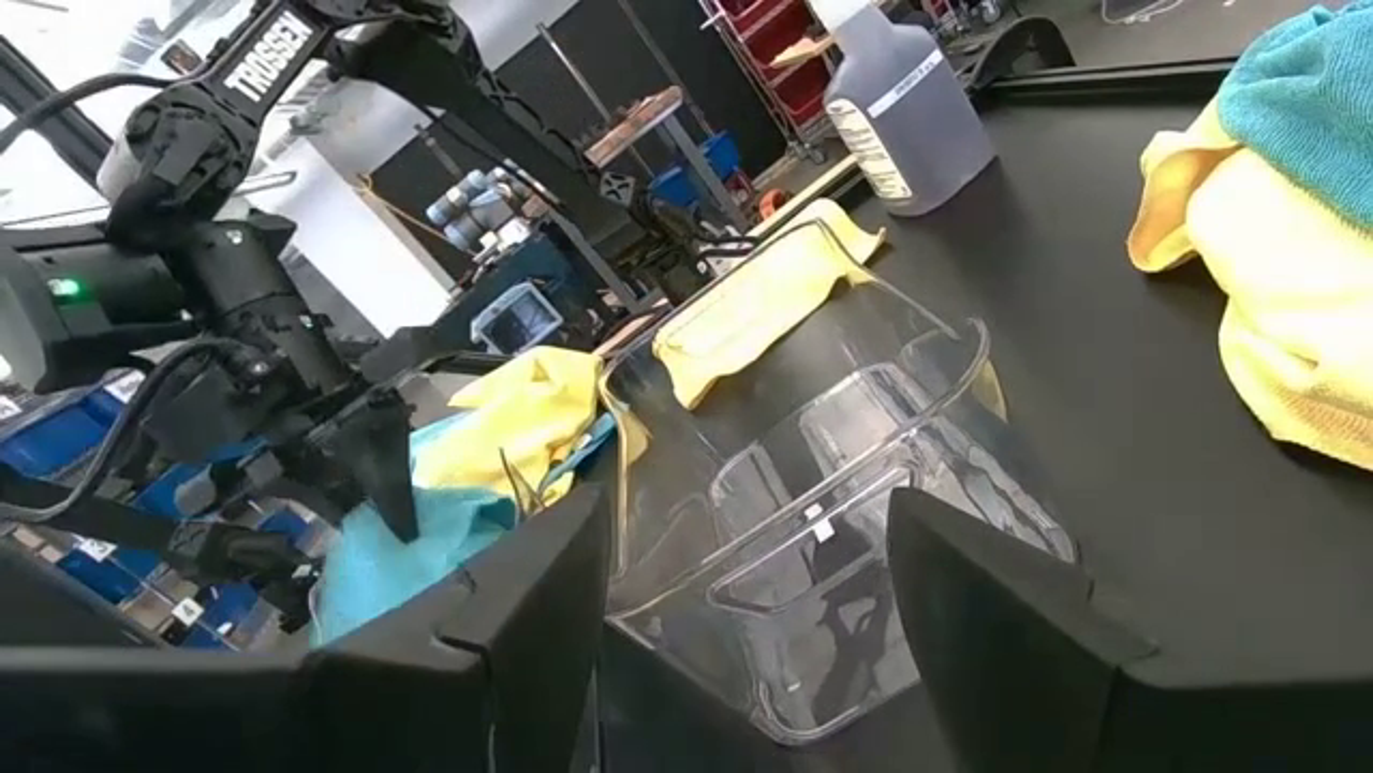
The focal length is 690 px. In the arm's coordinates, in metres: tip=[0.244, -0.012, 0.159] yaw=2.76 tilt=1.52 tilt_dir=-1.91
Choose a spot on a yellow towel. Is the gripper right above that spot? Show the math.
Yellow towel: at (1228, 211)
Going straight down, the gripper lands: below the image
Gap right in the image ~ 0.184 m
Gap up in the image ~ 0.214 m
Image right, in the arm's axes = (cos(yaw), sin(yaw)) = (cos(2.76), sin(2.76)) = (-0.928, 0.372)
Image up, in the arm's axes = (-sin(yaw), cos(yaw)) = (-0.372, -0.928)
Move = gap right * image right + gap up * image up = 0.184 * (-0.928, 0.372) + 0.214 * (-0.372, -0.928) = (-0.250, -0.130) m
Target = tip + move = (0.244, -0.012) + (-0.250, -0.130) = (-0.006, -0.142) m
Distance to move = sqrt((-0.250)**2 + (-0.130)**2) = 0.282 m
Lined up (within 0.02 m)? 0.282 >= 0.02, so no
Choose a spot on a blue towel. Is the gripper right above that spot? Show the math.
Blue towel: at (1298, 82)
Going straight down, the gripper lands: below the image
Gap right in the image ~ 0.233 m
Gap up in the image ~ 0.228 m
Image right, in the arm's axes = (cos(yaw), sin(yaw)) = (cos(2.76), sin(2.76)) = (-0.928, 0.372)
Image up, in the arm's axes = (-sin(yaw), cos(yaw)) = (-0.372, -0.928)
Move = gap right * image right + gap up * image up = 0.233 * (-0.928, 0.372) + 0.228 * (-0.372, -0.928) = (-0.301, -0.125) m
Target = tip + move = (0.244, -0.012) + (-0.301, -0.125) = (-0.057, -0.137) m
Distance to move = sqrt((-0.301)**2 + (-0.125)**2) = 0.326 m
Lined up (within 0.02 m)? 0.326 >= 0.02, so no
